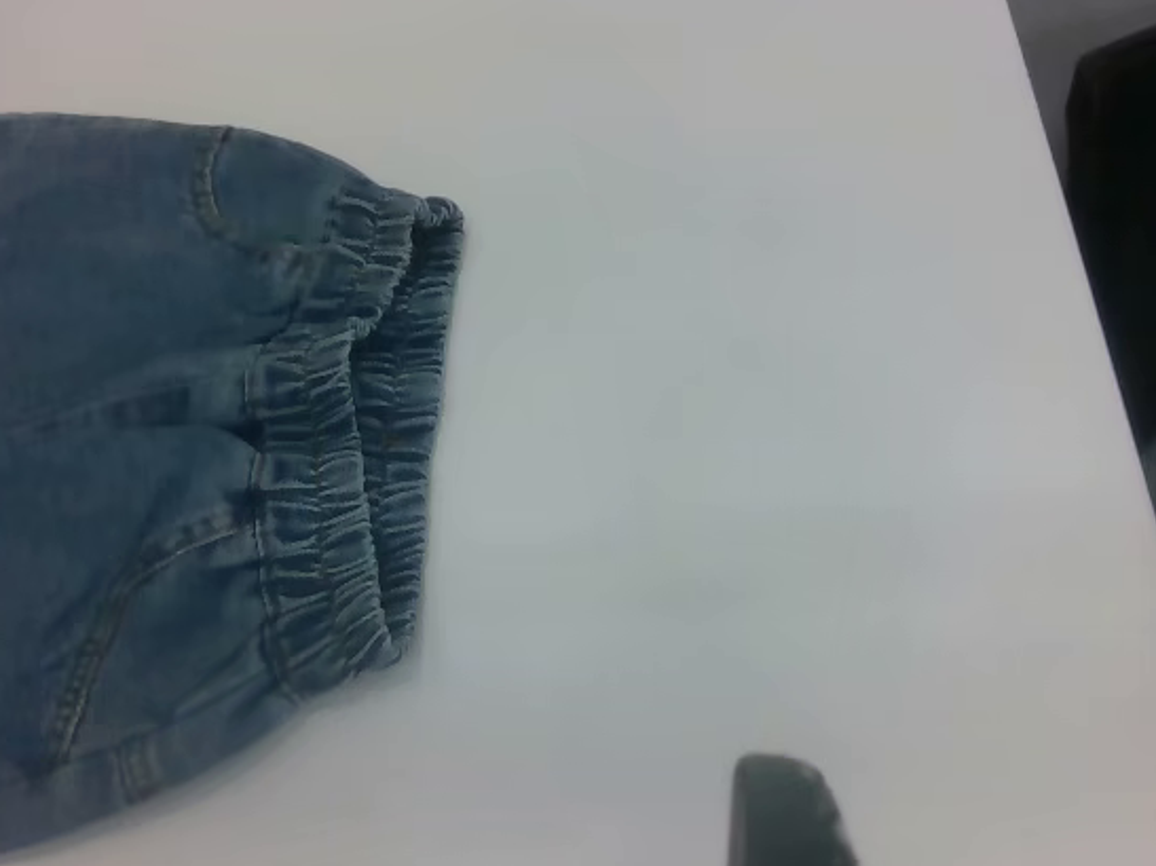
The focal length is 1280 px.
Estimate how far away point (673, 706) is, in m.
0.444
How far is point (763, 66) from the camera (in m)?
0.596
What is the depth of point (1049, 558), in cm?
45.9
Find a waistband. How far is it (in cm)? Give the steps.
Position in the image: (347, 465)
Edges: (262, 429), (432, 449)
Size in pixels = sqrt((432 - 262)**2 + (449 - 429)**2) = 171 px
Real size ~ 6.6 cm
Distance from the camera = focal length * real size / size in pixels = 1280 * 6.6 / 171 = 49.4 cm
